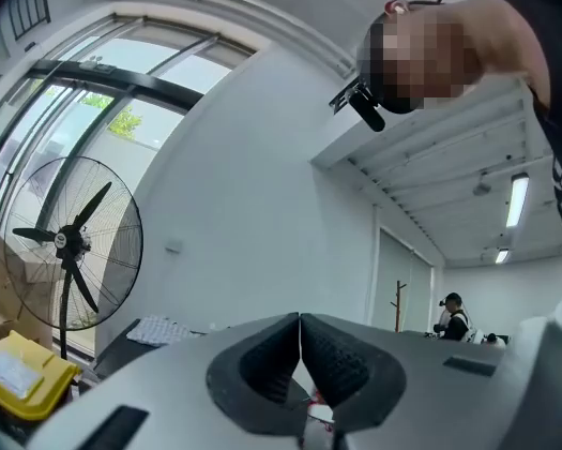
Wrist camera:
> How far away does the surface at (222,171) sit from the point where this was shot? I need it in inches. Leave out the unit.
49.3
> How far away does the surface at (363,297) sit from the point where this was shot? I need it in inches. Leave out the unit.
68.2
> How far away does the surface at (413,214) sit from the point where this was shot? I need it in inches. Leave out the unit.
97.7
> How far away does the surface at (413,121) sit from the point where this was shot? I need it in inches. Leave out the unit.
43.8
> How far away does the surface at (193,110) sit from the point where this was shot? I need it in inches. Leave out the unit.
47.9
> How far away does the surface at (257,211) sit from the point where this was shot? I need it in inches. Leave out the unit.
52.2
